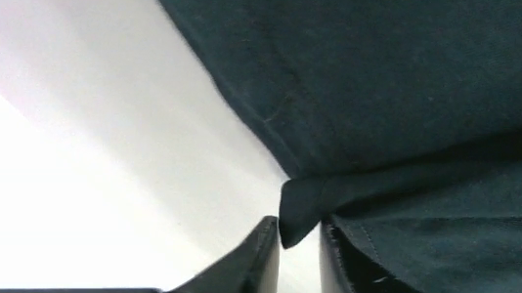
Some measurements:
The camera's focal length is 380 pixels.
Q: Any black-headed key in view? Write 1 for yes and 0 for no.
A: 0
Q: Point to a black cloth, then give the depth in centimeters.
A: (417,58), 9.7 cm
